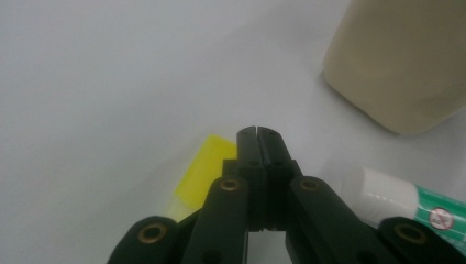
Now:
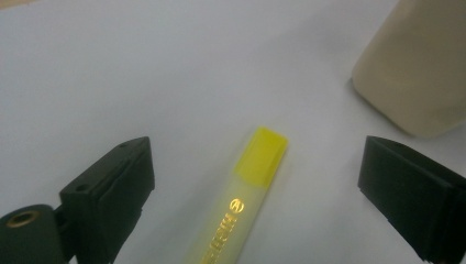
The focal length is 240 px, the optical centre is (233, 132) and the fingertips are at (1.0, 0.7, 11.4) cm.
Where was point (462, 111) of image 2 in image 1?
[450, 102]
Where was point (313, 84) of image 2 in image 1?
[280, 80]
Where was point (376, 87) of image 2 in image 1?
[349, 79]
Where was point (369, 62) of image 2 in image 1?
[339, 50]
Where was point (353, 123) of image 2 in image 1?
[326, 122]
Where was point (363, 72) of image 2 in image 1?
[333, 62]
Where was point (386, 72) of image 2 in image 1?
[358, 60]
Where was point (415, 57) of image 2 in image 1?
[389, 40]
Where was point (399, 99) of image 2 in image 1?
[376, 91]
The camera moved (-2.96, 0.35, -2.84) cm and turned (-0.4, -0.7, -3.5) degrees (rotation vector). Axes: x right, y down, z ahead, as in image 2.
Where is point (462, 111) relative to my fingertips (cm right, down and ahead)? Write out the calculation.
In image 1: (450, 102)
Lens distortion: small
Without the rotation = (450, 102) rotated by (0.4, 0.7, 3.5) degrees = (457, 114)
Disparity in x = 457 - 462 = -5 px, too small to triangulate
Depth ~ 14.7 cm
Right of the camera ~ 14.2 cm
Down from the camera ~ -1.3 cm
Offset = (right, down, depth) - fingertips = (14.2, -1.3, 14.7) - (1.0, 0.7, 11.4) = (13.2, -2.0, 3.3) cm
Between the fingers? no
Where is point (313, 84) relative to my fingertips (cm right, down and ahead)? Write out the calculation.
In image 1: (280, 80)
Lens distortion: small
Without the rotation = (280, 80) rotated by (0.4, 0.7, 3.5) degrees = (286, 81)
Disparity in x = 286 - 313 = -27 px
Pixels from centre = 286 - 233 = 53 px
Depth = (focal length * move right - pixels from centre * move ahead) / disparity = (240 * (-2.96) - 53 * (-2.84)) / (-27) = (-710.4 - (-150.52)) / (-27) = -559.88 / (-27) = 20.7 cm
Right of the camera = (x - centre x) * depth / focal length = (313 - 233) * 20.7 / 240 = 6.9 cm
Down from the camera = (y - centre y) * depth / focal length = (84 - 132) * 20.7 / 240 = -4.1 cm
Offset = (right, down, depth) - fingertips = (6.9, -4.1, 20.7) - (1.0, 0.7, 11.4) = (5.9, -4.8, 9.3) cm
Between the fingers? no
